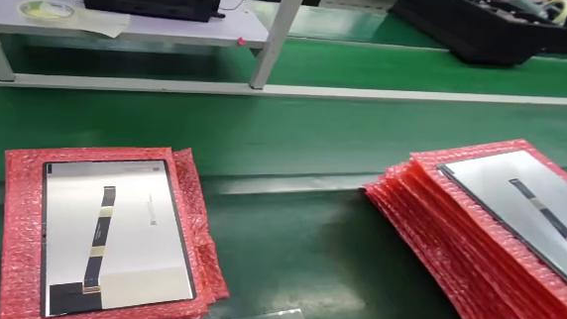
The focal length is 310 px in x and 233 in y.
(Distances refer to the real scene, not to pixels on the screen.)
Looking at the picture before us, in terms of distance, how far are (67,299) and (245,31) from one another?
2.182ft

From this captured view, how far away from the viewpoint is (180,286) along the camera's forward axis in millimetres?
280

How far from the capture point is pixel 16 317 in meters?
0.200

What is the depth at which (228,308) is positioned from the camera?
1.041 feet

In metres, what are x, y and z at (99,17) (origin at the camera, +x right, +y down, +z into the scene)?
(-0.307, -0.306, 0.560)

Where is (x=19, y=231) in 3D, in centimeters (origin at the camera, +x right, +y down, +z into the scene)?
(-27.2, 8.9, 26.2)

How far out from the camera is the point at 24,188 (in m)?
0.302

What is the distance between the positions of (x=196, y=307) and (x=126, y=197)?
0.186 meters

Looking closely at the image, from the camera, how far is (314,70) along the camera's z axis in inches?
42.83

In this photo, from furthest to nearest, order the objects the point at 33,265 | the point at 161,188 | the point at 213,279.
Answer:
the point at 161,188
the point at 213,279
the point at 33,265

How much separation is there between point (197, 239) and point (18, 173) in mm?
237

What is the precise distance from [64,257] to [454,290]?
474mm

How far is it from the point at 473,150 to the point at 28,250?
56.0cm

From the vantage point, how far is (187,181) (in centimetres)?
41.4

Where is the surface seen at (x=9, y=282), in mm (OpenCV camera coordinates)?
(-256, 146, 219)

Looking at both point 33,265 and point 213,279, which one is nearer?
point 33,265

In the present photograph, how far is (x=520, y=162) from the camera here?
501mm

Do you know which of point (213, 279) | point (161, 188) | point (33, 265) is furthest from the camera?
point (161, 188)

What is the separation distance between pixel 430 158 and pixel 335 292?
249 millimetres

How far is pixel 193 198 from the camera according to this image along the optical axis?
1.328ft

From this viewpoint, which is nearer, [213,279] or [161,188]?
[213,279]

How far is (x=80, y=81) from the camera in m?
0.569
